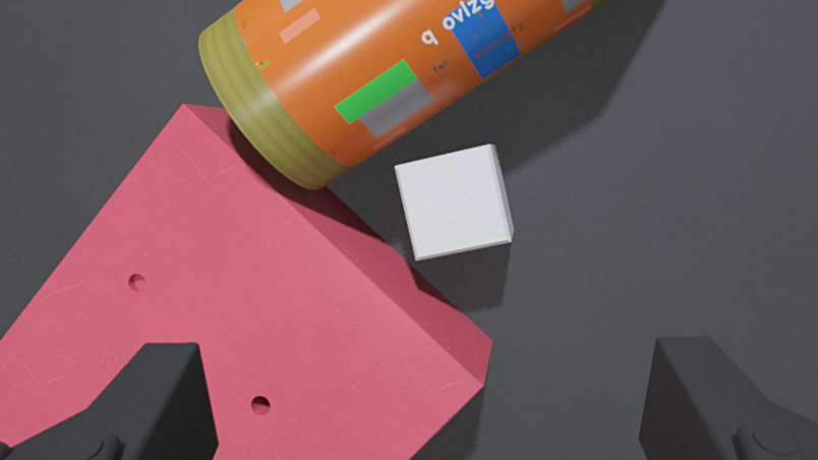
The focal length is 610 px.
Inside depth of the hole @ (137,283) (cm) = 0.3
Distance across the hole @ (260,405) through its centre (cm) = 0.7
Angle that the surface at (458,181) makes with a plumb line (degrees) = 90
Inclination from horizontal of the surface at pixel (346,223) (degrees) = 90
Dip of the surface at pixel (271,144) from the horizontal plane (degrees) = 32
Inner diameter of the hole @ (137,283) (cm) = 0.7
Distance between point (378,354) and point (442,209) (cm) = 5.3
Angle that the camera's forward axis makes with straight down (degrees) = 14
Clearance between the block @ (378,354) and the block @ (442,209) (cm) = 1.1
